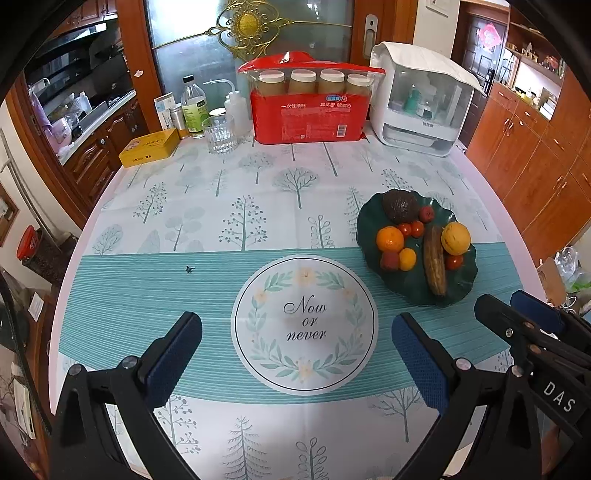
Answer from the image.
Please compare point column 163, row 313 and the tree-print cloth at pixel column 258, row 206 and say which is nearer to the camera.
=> point column 163, row 313
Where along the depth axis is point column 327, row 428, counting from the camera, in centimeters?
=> 21.7
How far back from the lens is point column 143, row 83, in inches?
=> 17.8
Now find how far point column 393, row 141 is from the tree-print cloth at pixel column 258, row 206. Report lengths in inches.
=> 16.9
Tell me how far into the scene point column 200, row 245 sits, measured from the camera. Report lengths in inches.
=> 14.4
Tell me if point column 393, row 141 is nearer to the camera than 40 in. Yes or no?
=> Yes.
